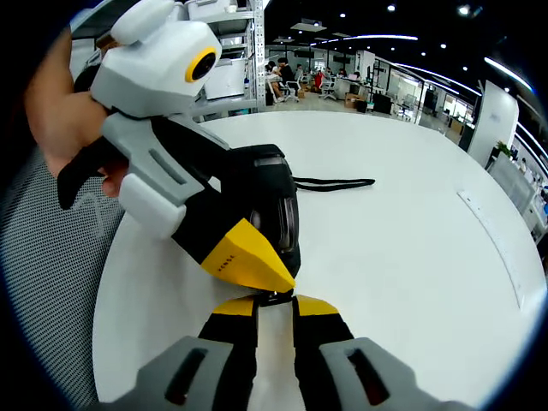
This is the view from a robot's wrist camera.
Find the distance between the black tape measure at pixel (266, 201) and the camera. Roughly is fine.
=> 9 cm
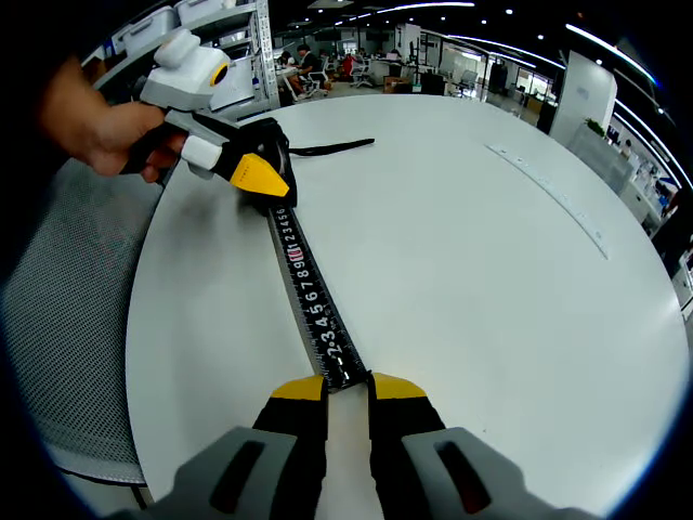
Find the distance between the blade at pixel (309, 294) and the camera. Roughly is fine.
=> 14 cm
